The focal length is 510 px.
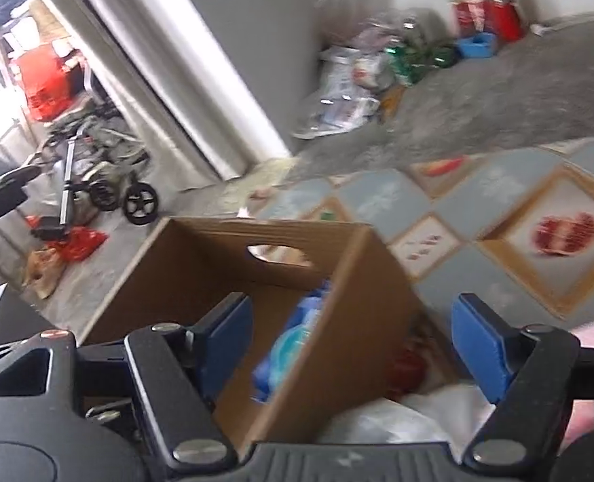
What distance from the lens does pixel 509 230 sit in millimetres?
499

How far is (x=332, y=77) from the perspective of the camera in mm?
1907

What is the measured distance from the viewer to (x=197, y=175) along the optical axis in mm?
2099

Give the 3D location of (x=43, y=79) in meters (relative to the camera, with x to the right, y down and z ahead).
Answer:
(-1.378, -0.823, 2.366)

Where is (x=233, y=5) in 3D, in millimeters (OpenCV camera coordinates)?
(-245, -846, 1681)

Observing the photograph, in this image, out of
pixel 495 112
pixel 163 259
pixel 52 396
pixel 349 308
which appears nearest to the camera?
pixel 52 396

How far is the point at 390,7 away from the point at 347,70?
1.113 feet

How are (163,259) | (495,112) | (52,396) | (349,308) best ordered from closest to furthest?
(52,396), (349,308), (163,259), (495,112)

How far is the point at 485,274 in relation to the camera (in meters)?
0.48

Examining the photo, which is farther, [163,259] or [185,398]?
[163,259]

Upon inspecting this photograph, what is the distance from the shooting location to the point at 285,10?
6.181 ft

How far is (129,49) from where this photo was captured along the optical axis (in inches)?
66.32

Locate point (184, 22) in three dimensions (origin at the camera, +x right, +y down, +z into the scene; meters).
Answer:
(-0.406, -0.747, 1.607)

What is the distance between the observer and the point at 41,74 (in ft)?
7.76

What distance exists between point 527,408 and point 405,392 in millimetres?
387

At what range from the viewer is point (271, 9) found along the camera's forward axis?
5.987 ft

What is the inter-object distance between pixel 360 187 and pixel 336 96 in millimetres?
1307

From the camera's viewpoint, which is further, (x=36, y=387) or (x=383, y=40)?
(x=383, y=40)

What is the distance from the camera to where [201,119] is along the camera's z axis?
187.9cm

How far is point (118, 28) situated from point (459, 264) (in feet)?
5.22

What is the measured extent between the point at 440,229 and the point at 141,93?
158.2 cm

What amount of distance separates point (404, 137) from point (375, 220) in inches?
40.49

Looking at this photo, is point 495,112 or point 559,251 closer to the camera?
point 559,251
